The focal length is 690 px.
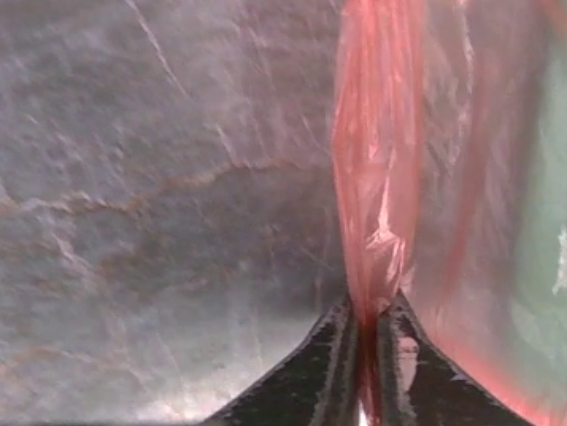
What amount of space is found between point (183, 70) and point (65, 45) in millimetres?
19

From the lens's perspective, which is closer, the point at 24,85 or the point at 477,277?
the point at 24,85

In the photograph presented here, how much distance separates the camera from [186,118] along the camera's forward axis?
12.3cm

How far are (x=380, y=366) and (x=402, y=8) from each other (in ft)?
0.237

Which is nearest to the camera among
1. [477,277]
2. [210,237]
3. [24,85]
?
[24,85]

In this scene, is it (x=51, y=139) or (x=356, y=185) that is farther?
(x=356, y=185)

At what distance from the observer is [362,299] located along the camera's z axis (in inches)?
6.02

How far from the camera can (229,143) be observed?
0.128 metres

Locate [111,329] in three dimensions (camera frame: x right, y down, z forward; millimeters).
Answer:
(-31, 21, 131)

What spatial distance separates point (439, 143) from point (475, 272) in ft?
0.114

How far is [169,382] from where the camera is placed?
5.51 inches

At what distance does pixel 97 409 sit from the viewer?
13.6cm

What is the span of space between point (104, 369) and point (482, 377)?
0.093 meters

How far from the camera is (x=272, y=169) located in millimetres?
133

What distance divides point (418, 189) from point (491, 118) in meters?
0.024

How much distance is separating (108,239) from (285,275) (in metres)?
0.036

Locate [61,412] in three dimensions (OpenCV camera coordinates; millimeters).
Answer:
(-41, 37, 133)

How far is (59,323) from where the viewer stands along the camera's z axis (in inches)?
4.99

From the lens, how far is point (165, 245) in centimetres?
13.0

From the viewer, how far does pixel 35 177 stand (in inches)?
4.59

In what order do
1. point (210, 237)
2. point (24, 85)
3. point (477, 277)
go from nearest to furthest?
point (24, 85)
point (210, 237)
point (477, 277)

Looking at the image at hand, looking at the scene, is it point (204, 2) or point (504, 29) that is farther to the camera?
point (504, 29)

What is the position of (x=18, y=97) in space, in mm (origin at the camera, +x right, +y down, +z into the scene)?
(-40, -18, 112)
